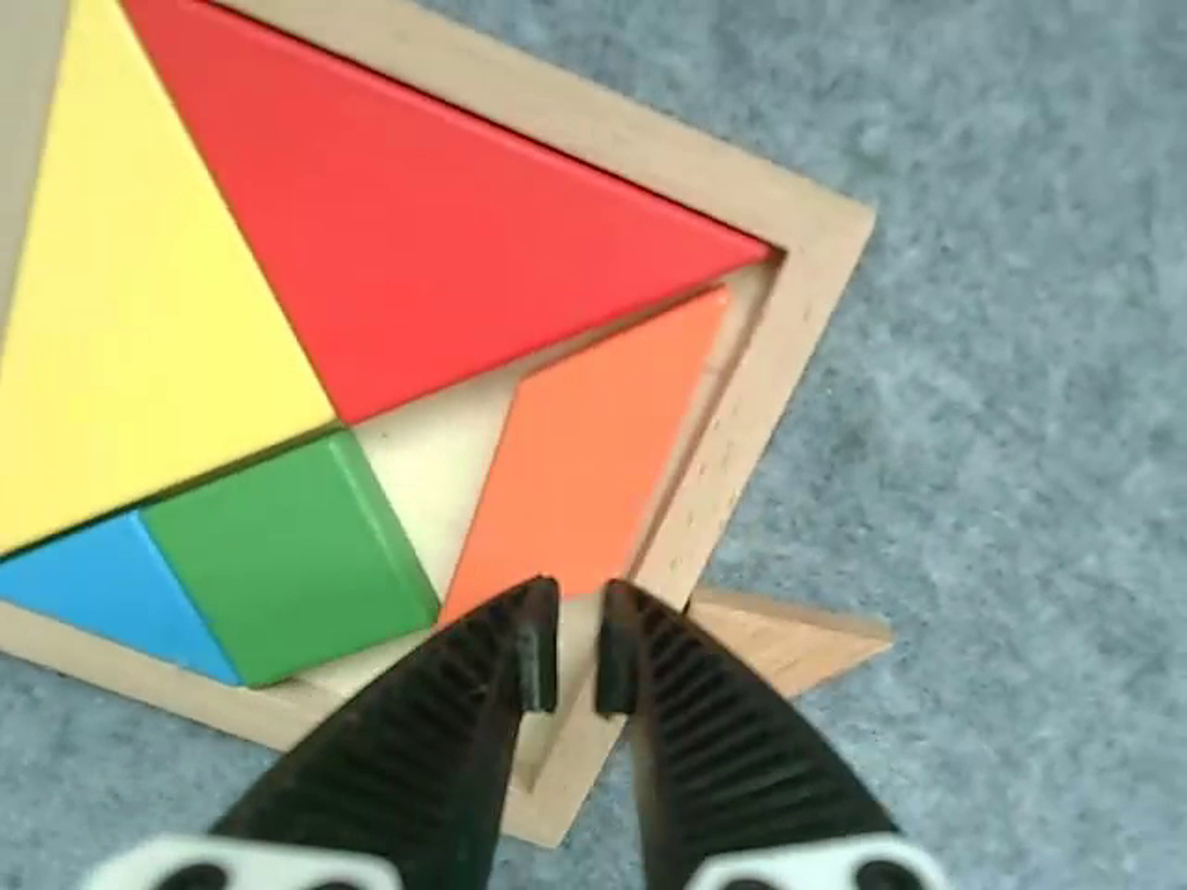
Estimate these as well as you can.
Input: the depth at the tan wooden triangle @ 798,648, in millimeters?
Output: 139 millimeters.
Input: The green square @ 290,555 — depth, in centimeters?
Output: 13.7 centimeters.
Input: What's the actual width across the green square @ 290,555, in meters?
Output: 0.037 meters.
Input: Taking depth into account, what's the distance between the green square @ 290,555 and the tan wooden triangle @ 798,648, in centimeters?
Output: 8.5 centimeters.
